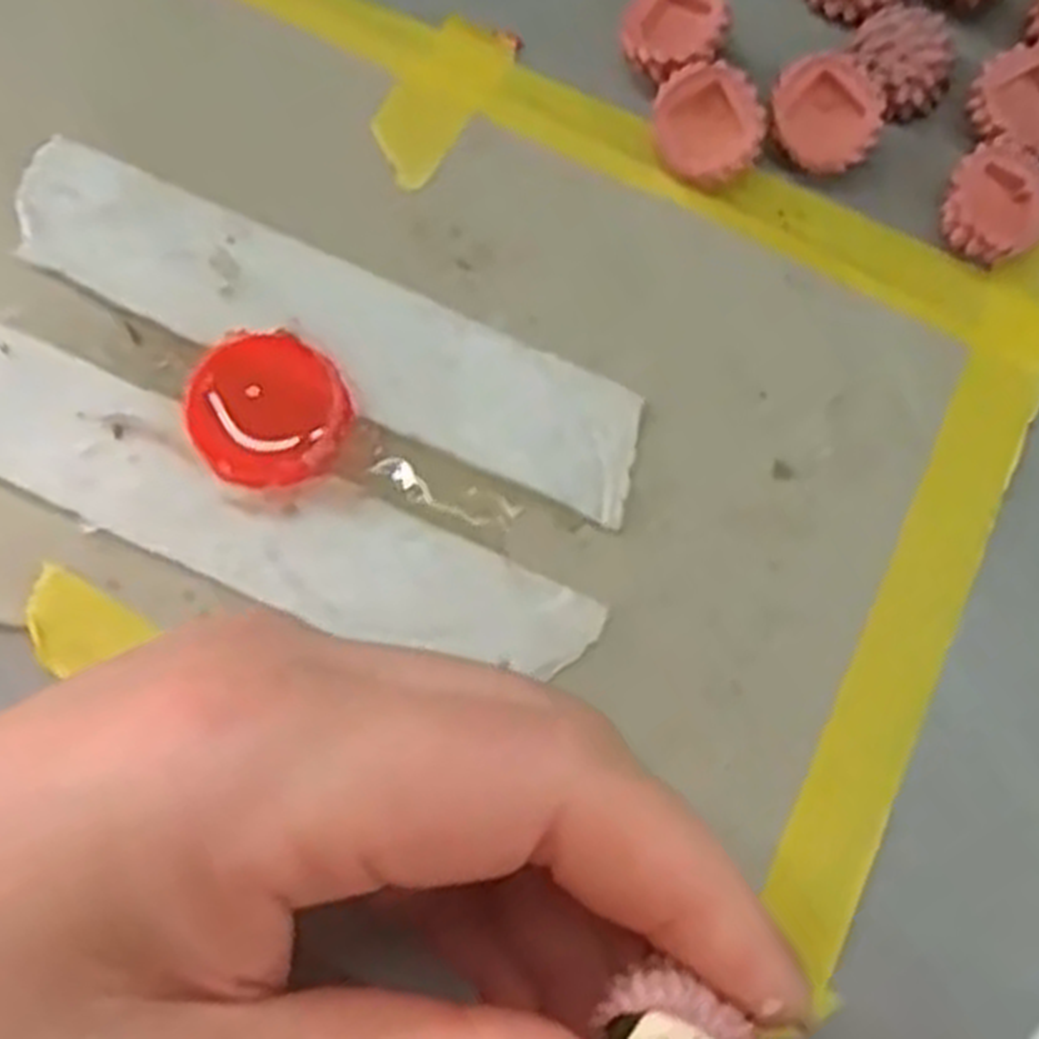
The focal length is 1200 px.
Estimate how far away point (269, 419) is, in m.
0.20
